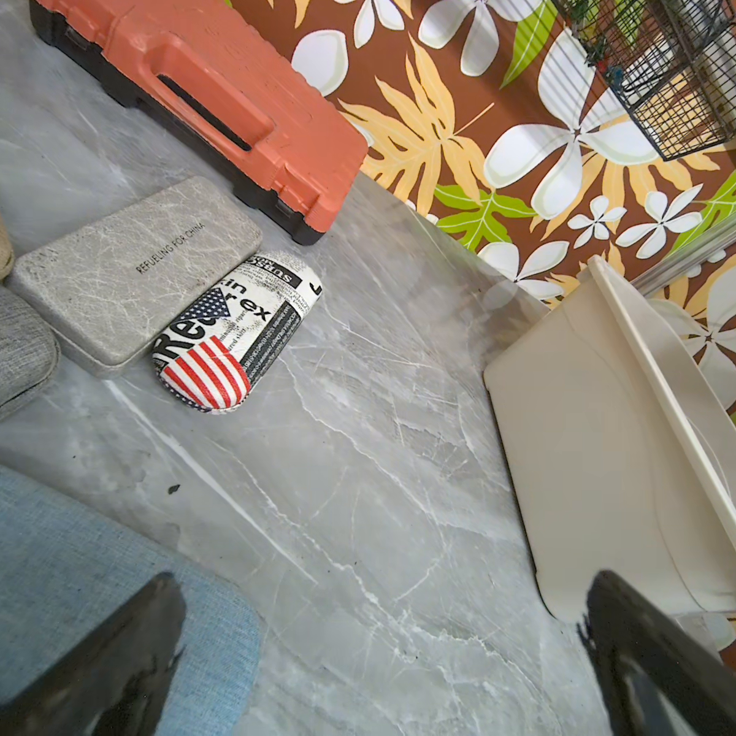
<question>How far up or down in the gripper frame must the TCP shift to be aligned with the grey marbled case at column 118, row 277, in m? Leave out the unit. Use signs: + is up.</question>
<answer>0.02</answer>
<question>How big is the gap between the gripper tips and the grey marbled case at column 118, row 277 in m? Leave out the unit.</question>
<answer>0.23</answer>
